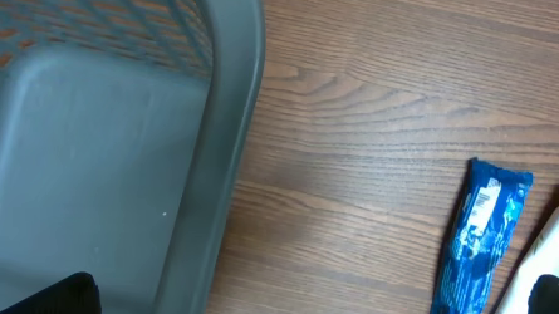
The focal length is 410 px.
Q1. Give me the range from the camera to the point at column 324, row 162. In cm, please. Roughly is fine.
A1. 41 centimetres

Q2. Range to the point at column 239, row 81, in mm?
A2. 132 millimetres

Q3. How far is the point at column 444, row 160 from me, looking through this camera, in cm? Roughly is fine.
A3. 40 centimetres

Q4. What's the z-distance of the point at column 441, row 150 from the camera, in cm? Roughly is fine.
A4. 40 centimetres

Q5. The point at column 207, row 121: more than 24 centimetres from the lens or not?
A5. no

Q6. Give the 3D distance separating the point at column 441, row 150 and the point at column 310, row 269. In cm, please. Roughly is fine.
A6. 18 centimetres

